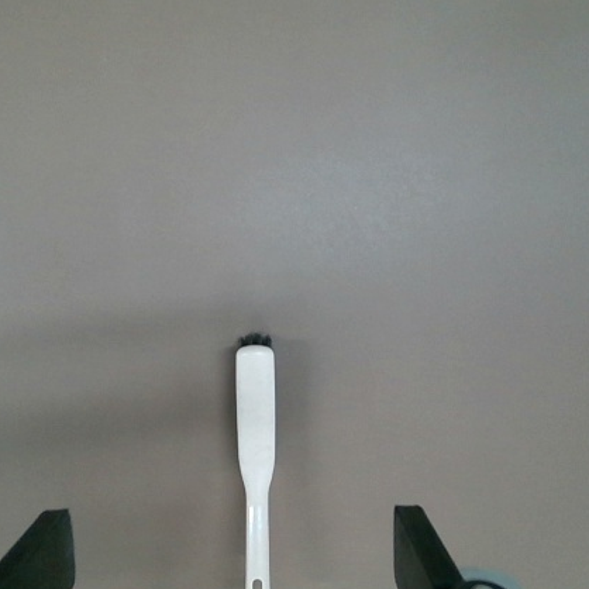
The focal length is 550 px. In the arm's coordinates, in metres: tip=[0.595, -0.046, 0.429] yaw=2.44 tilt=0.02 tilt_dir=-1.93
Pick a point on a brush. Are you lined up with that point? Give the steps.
Brush: pixel (255, 361)
Spot straight below the gripper: (258, 333)
Offset right in the picture ≈ -0.003 m
Offset up in the picture ≈ -0.022 m
Picture right, in the arm's axes = (cos(yaw), sin(yaw)) = (cos(2.44), sin(2.44)) = (-0.764, 0.645)
Picture up, in the arm's axes = (-sin(yaw), cos(yaw)) = (-0.645, -0.764)
Move = offset right × picture right + offset up × picture up = -0.003 × (-0.764, 0.645) + (-0.022) × (-0.645, -0.764) = (0.016, 0.015) m
Goal = tip + move = (0.595, -0.046) + (0.016, 0.015) = (0.611, -0.031) m
Distance to move = √(0.016² + 0.015²) = 0.022 m
Lined up (within 0.02 m)? 0.022 ≥ 0.02, so no
